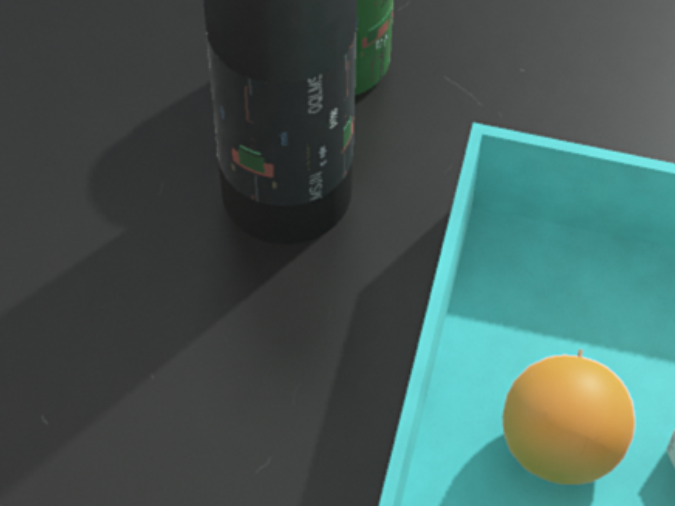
Query: For this image, determine the depth of the bottle located at (280, 33). Report lengths in centimetres. Tell me briefly.
Result: Somewhere near 75 cm.
Query: Which of the spot at (414, 446) and the spot at (397, 84) is at the front, depth-wise? Tell me briefly.
Result: Closer: the spot at (414, 446)
Query: The spot at (76, 455): more than 50 cm from the lens or not? Answer yes or no.
Result: Yes.
